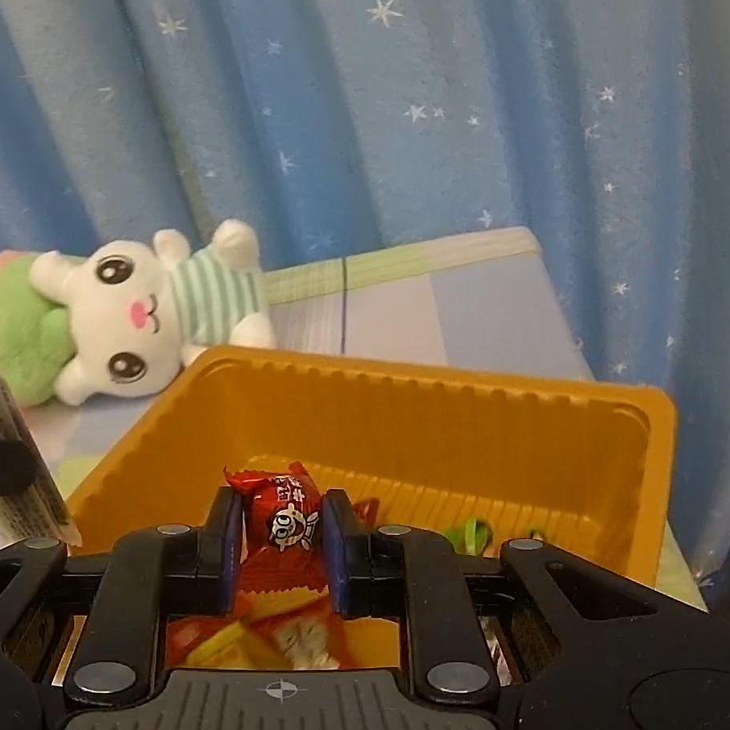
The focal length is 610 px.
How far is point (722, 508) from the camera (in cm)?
72.9
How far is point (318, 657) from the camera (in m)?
0.224
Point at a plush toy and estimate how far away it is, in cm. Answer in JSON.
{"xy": [145, 309], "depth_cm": 44.4}
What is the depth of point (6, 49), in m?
0.604
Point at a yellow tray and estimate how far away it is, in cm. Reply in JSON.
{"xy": [570, 462], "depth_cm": 26.0}
